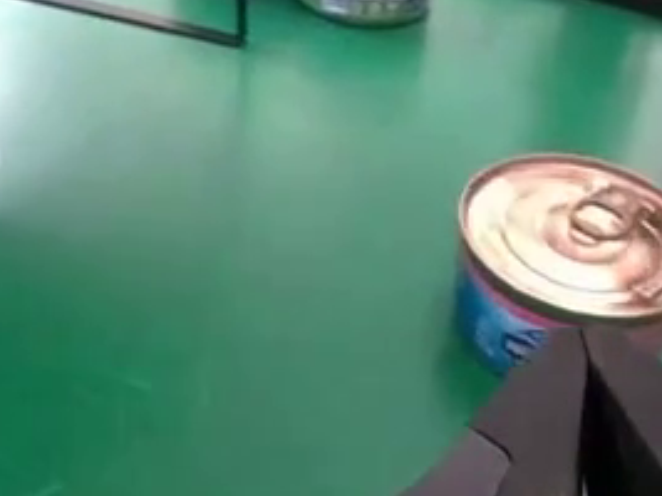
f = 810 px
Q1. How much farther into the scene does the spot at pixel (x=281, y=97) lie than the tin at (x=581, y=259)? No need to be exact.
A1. 6 inches

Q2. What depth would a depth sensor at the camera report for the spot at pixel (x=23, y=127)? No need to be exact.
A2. 15 inches

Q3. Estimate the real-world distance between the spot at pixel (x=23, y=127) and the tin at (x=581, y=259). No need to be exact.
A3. 10 inches

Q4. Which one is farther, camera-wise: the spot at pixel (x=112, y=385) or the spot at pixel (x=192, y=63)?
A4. the spot at pixel (x=192, y=63)

